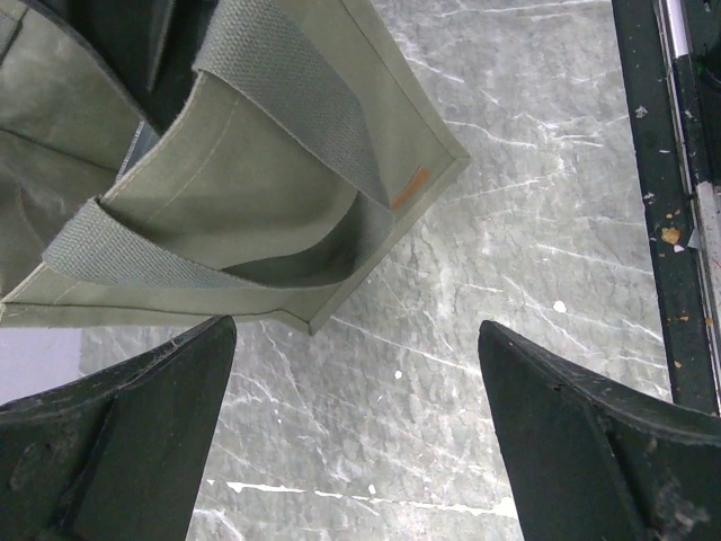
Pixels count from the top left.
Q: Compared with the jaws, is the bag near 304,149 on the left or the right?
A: I'd say left.
